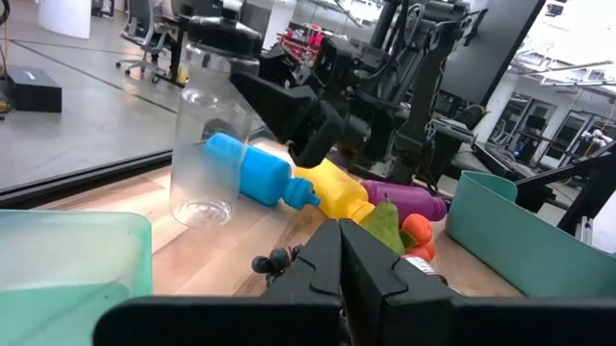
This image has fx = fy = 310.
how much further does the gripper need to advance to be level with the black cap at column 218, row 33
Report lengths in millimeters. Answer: Something like 204 mm.
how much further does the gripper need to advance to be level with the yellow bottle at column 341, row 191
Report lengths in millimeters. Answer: Something like 336 mm.
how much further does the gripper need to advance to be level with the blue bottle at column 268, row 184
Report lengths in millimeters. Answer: Something like 334 mm.
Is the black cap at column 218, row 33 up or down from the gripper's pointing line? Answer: You'd move up.
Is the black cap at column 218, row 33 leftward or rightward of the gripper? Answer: left
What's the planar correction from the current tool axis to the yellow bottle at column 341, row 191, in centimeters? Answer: Move 3.4 cm right and 12.7 cm down.
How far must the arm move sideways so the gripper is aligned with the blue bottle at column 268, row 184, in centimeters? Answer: I'd say 7.5 cm left.
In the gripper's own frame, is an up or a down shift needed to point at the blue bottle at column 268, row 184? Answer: Move the gripper down.
